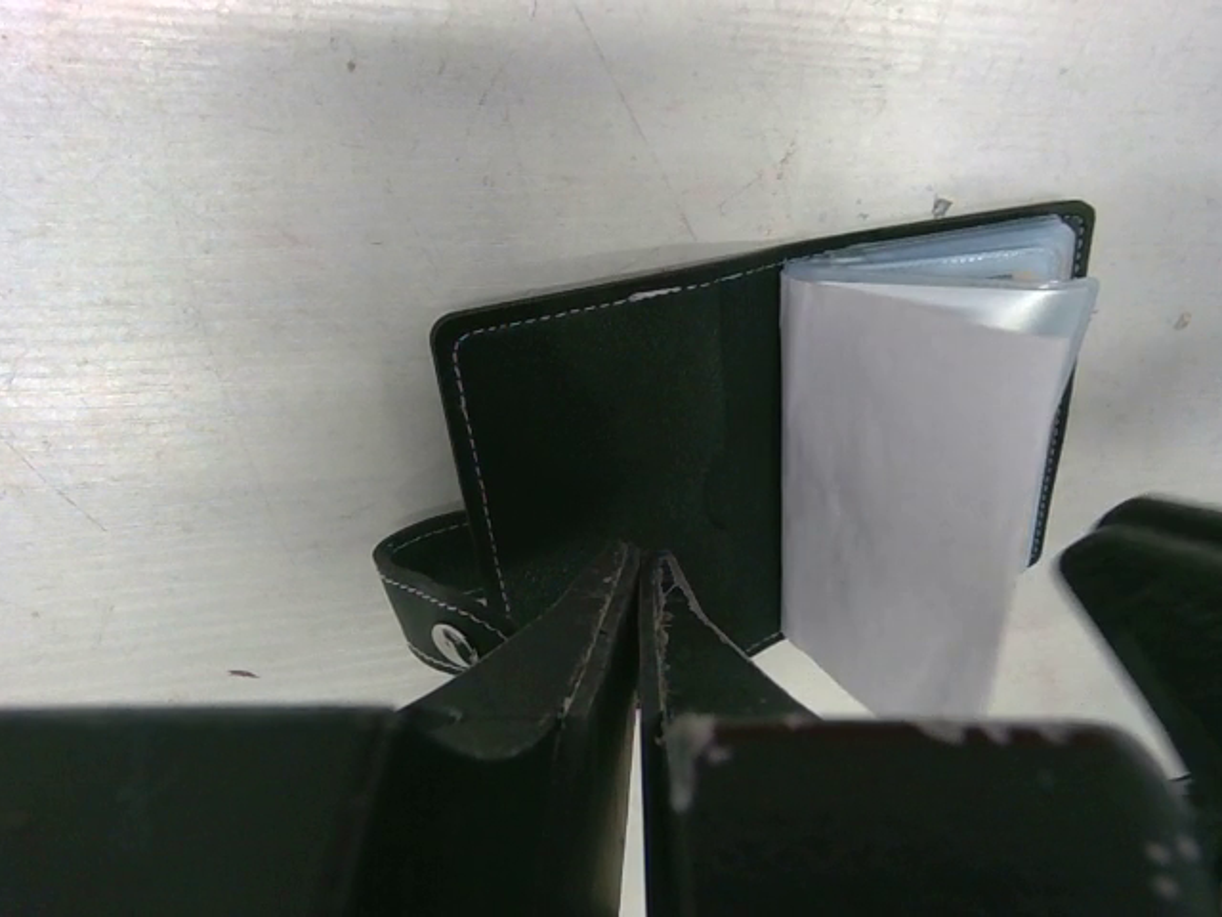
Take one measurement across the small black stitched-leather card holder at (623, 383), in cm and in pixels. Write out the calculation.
Actual size ≈ 11.8 cm
Edge pixels: (466, 503), (1067, 394)
Apparent size = √((1067 − 466)² + (503 − 394)²) = 611 px
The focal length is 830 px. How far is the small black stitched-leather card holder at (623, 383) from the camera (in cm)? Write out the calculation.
Depth = focal length × actual size / apparent size = 830 × 11.8 / 611 = 16.0 cm
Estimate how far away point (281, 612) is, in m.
0.175
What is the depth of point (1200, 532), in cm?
14.1
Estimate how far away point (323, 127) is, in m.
0.141
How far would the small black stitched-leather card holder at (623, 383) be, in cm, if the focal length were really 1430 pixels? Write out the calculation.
Depth = focal length × actual size / apparent size = 1430 × 11.8 / 611 = 27.6 cm
